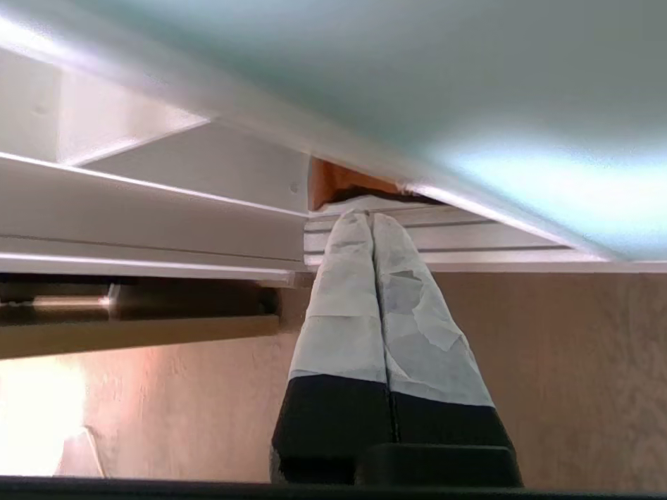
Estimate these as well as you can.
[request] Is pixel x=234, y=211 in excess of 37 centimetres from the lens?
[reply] yes
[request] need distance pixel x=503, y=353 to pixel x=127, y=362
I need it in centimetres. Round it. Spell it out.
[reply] one hundred seventeen centimetres
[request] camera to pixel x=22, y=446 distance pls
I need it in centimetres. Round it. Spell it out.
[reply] one hundred ninety-two centimetres
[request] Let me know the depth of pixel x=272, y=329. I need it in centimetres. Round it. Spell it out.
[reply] ninety-nine centimetres
